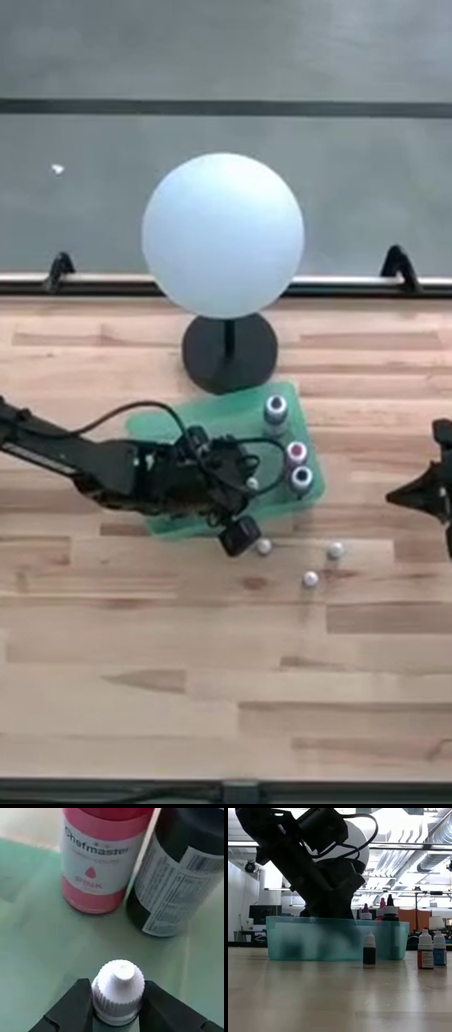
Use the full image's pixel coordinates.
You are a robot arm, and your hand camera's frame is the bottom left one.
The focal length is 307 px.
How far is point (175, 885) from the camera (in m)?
0.124
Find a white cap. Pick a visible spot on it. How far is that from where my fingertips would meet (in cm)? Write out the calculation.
Where the fingertips would meet: at (122, 998), depth: about 11.0 cm
White cap: at (117, 1008), depth: about 9.2 cm
Forward = object depth - fingertip depth = 9.2 - 11.0 = -1.8 cm
Right of the fingertips: about -0.3 cm
Down from the fingertips: about 0.0 cm
Straight-line distance = sqrt(forward^2 + right^2 + down^2) = sqrt((-1.8)^2 + (-0.3)^2 + 0.0^2) = 1.8 cm
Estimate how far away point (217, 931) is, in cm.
17.1
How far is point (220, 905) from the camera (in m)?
0.178
